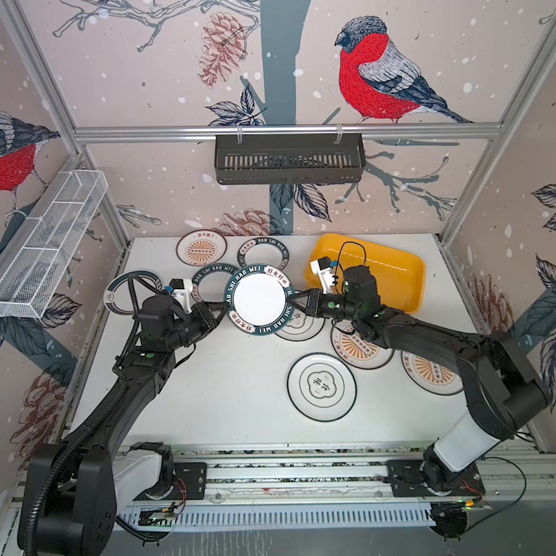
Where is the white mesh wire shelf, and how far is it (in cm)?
(26, 287), 70.6 cm
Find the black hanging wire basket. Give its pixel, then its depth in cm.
(240, 161), 94.6 cm
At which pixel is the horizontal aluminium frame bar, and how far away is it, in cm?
(78, 129), 93.5 cm
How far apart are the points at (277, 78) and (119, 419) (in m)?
0.84
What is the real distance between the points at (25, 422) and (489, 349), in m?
0.96
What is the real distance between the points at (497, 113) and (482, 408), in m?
0.83
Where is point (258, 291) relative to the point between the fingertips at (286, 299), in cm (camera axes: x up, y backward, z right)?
2.1, 0.1, -6.9
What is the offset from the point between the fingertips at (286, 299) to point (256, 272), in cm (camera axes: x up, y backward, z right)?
6.8, -0.7, -7.4
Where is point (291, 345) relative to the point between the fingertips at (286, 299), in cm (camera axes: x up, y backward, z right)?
-14.1, -10.7, 2.2
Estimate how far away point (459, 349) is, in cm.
50.2
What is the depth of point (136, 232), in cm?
124.1
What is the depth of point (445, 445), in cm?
62.3
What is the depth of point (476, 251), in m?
1.10
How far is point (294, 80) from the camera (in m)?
0.88
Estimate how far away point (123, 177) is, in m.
1.08
